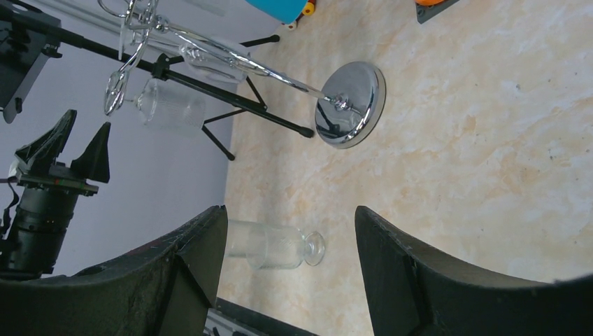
what is distance of point (444, 258) to the camera
Measure in m.
0.084 metres

Depth estimate for point (75, 190), please. Measure in m.
0.380 metres

Estimate the distance from the camera to point (398, 249). Measure in m.
0.090 metres

